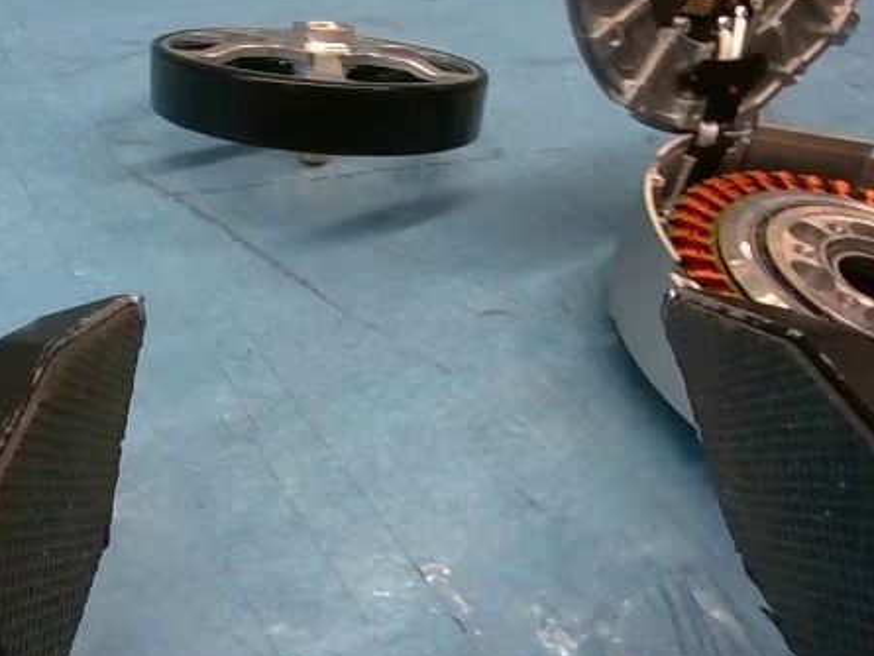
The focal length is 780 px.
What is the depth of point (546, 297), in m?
0.181
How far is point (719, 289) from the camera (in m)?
0.149
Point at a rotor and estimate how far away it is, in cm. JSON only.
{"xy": [319, 91], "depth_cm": 16.7}
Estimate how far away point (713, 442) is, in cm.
9.2
